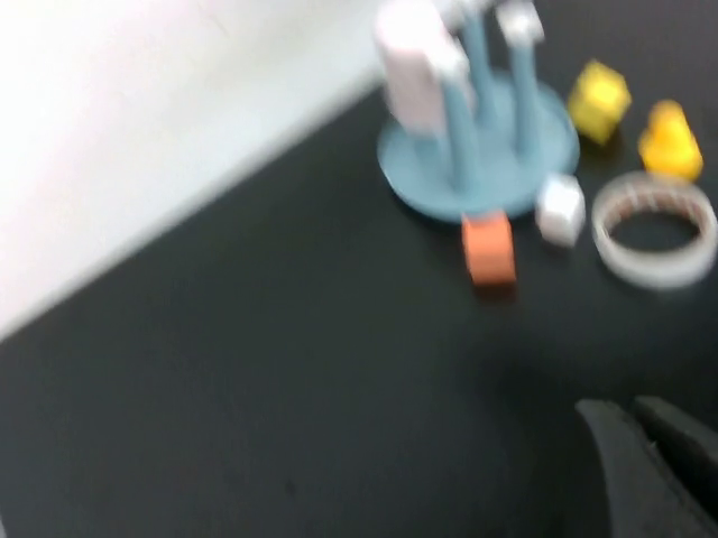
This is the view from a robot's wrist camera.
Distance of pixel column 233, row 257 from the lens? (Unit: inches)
27.0 in
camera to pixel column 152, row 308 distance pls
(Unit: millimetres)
663 mm
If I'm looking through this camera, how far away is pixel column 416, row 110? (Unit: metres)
0.644 m
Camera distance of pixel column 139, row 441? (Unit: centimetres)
57.0 cm
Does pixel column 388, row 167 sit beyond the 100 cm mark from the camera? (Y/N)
N
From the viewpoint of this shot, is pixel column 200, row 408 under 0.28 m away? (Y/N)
N
